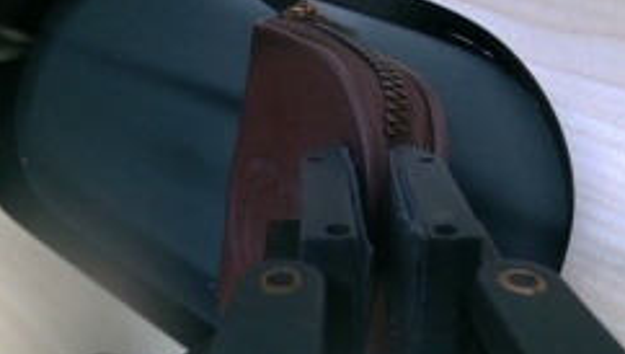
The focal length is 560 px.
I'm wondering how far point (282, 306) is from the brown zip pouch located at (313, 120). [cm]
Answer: About 8.4 cm.
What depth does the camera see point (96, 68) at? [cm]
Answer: That's 29.2 cm.
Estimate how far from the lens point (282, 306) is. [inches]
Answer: 2.7 in, roughly.
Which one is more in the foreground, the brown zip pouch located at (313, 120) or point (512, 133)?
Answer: Going with the brown zip pouch located at (313, 120).
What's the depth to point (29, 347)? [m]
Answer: I'd estimate 0.286 m.
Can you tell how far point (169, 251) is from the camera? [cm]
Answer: Looks like 25.8 cm.
